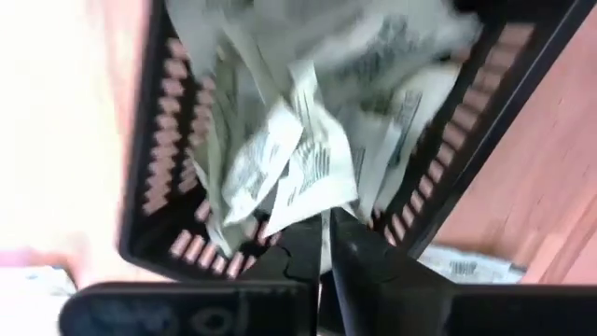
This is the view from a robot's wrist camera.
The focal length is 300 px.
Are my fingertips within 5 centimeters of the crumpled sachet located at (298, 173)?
yep
